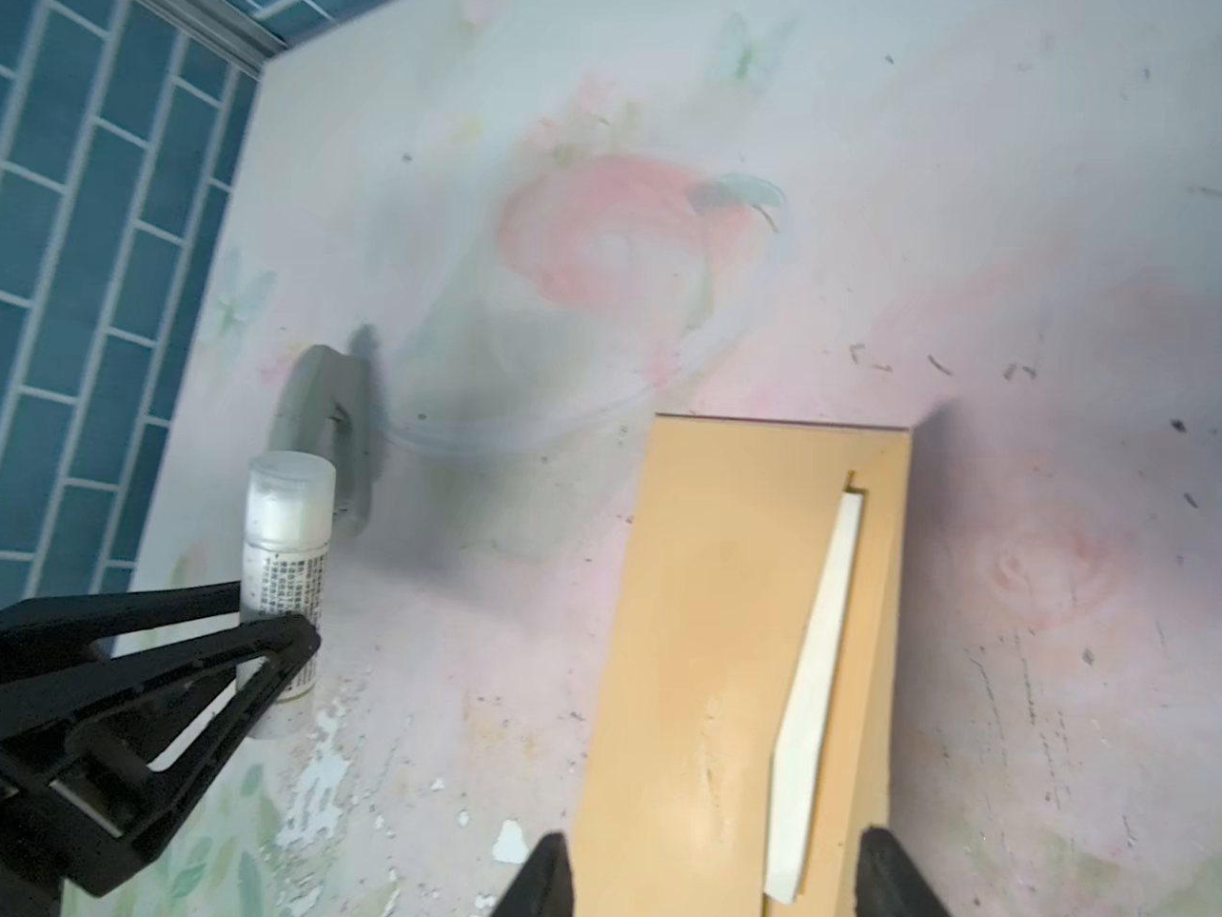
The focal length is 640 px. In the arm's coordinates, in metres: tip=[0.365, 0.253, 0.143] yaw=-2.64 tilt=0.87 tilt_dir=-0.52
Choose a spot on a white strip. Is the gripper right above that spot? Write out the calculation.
White strip: pixel (815, 690)
Spot straight below the gripper: (918, 761)
Gap right in the image ≈ -0.032 m
Gap up in the image ≈ 0.020 m
Image right, in the arm's axes = (cos(yaw), sin(yaw)) = (cos(-2.64), sin(-2.64)) = (-0.877, -0.481)
Image up, in the arm's axes = (-sin(yaw), cos(yaw)) = (0.481, -0.877)
Move = gap right × image right + gap up × image up = -0.032 × (-0.877, -0.481) + 0.020 × (0.481, -0.877) = (0.038, -0.002) m
Target = tip + move = (0.365, 0.253) + (0.038, -0.002) = (0.403, 0.251) m
Distance to move = √(0.038² + (-0.002)²) = 0.038 m
Lined up (within 0.02 m)? 0.038 ≥ 0.02, so no
